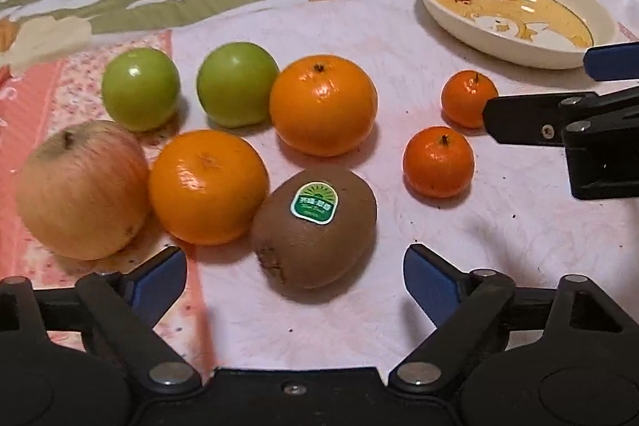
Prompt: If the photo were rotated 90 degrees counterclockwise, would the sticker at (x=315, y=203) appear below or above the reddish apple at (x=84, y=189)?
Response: above

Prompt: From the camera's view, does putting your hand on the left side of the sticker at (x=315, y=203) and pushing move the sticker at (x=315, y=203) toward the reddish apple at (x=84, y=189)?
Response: no

